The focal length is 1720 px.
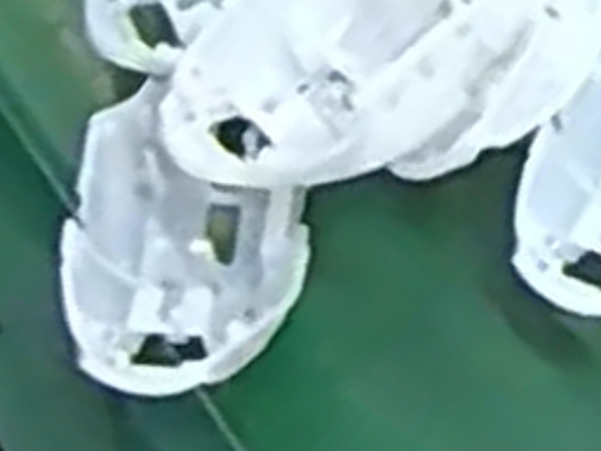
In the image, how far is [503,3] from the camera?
482 mm

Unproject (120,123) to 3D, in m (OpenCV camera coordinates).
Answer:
(-0.054, -0.031, 0.525)

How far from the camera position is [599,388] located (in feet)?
1.631

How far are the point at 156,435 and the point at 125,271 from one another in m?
0.049

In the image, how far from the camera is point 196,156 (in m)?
0.492

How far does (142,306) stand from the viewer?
48.7cm

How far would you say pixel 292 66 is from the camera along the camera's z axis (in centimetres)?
50.8

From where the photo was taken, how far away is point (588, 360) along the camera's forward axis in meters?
0.494

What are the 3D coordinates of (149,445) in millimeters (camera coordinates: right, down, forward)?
(-44, 63, 502)

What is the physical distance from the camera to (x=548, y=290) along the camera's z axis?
18.74 inches

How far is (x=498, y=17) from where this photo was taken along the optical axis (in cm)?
48.1

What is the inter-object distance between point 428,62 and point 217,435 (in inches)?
4.92

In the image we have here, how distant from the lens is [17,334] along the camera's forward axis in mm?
517

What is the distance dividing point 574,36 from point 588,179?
0.043 metres

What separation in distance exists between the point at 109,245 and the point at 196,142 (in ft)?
0.138

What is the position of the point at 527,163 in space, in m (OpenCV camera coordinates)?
(0.065, -0.018, 0.491)
